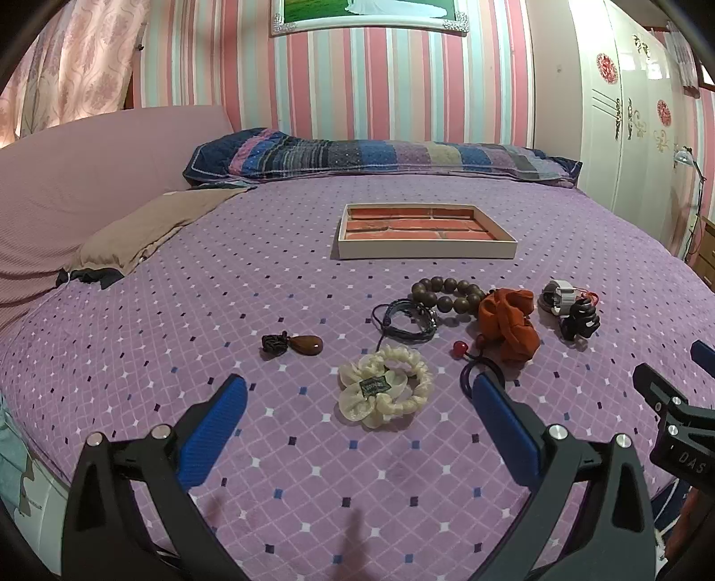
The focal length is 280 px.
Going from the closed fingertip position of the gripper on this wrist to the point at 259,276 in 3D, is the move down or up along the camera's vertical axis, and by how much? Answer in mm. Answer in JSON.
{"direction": "up", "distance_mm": 61}

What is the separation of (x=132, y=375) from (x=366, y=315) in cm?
30.7

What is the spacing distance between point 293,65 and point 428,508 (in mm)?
2174

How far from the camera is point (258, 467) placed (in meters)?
0.185

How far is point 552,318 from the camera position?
1.008 feet

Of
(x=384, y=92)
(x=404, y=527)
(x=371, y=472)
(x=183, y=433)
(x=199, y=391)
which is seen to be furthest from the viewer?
(x=384, y=92)

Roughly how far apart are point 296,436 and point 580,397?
290mm

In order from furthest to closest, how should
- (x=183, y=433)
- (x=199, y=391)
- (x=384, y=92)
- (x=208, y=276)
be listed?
(x=384, y=92) → (x=208, y=276) → (x=199, y=391) → (x=183, y=433)

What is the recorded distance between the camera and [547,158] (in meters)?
1.319

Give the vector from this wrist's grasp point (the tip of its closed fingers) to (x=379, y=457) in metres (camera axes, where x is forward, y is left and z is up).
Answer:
(0.064, -0.018, -0.099)

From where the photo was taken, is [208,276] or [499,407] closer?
[499,407]

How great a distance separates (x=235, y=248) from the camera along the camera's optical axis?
537mm

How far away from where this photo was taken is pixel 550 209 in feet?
2.515

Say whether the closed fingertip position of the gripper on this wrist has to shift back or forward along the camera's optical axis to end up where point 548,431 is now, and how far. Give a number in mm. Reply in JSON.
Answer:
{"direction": "back", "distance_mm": 69}

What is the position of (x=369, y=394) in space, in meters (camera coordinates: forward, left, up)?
(0.227, -0.010, -0.088)

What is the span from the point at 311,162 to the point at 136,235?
86.4 centimetres

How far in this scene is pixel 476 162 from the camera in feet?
3.841

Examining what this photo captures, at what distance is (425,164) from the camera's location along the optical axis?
1.176m

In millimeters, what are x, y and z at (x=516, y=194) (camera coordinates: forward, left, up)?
(930, -641, 397)

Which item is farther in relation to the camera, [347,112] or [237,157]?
[347,112]

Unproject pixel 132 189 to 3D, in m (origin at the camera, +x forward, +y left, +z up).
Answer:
(0.812, 0.954, 0.437)

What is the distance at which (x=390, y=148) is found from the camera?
3.920 ft

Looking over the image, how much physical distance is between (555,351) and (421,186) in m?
0.859

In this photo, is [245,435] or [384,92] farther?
[384,92]

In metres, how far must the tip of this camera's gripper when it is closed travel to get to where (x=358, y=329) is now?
0.183

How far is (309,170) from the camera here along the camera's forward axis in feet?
3.925

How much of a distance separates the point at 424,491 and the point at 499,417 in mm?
139
